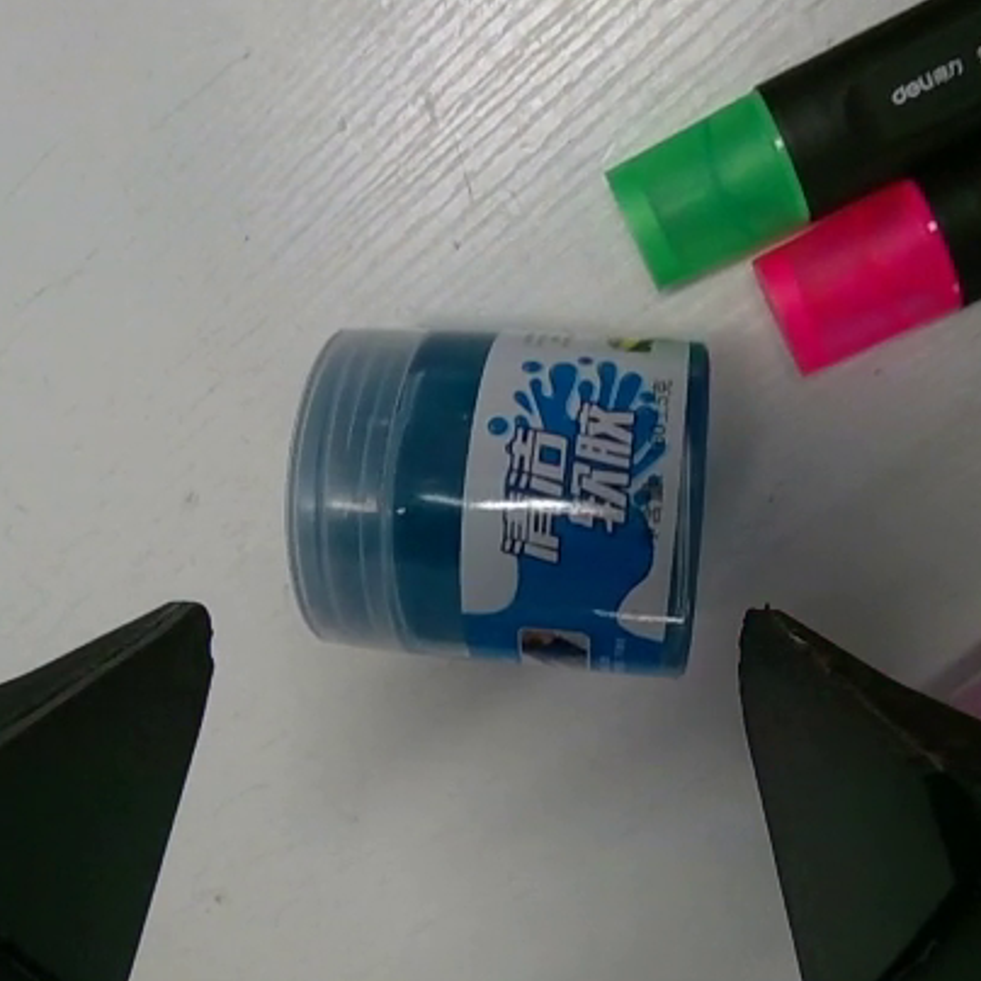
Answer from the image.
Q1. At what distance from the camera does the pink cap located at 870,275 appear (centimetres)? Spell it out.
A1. Eighteen centimetres

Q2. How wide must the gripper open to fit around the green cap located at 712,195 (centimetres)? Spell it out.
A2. Three centimetres

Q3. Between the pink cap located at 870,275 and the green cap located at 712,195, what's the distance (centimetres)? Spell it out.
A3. Three centimetres

